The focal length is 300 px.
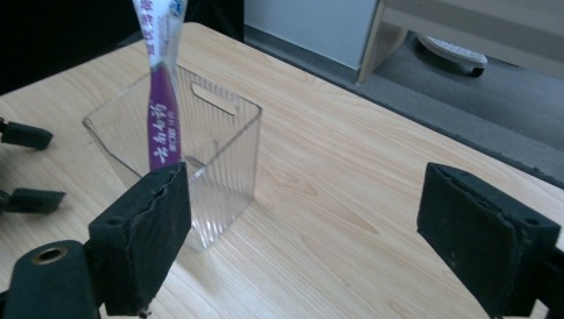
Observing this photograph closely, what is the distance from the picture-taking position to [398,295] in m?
0.252

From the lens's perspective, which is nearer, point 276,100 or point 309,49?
point 276,100

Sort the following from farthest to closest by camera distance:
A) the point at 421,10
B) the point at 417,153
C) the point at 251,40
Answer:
1. the point at 251,40
2. the point at 421,10
3. the point at 417,153

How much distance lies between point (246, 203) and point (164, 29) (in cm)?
16.7

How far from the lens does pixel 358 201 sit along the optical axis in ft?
1.030

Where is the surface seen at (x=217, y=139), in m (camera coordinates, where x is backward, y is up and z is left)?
(-0.286, 0.019, 0.062)

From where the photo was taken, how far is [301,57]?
157.2 centimetres

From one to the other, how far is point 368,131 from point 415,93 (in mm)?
1226

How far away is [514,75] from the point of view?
5.303 feet

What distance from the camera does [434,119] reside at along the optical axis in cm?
132.7

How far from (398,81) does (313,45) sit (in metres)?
0.468

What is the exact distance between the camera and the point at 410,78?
1539 millimetres

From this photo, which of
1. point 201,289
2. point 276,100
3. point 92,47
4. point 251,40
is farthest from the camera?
point 251,40

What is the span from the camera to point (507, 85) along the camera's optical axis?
1.551 meters

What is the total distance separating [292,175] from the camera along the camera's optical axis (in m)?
0.332

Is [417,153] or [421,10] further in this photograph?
[421,10]

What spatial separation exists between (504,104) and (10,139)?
1.787 metres

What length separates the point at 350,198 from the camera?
316mm

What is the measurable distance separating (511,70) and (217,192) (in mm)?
2018

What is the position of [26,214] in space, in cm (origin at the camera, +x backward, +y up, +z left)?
(-28.4, -5.4, 24.8)

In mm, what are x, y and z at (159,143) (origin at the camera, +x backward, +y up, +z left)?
(-252, 13, 105)

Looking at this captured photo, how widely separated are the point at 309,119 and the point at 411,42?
1714 millimetres

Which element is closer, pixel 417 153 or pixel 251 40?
pixel 417 153
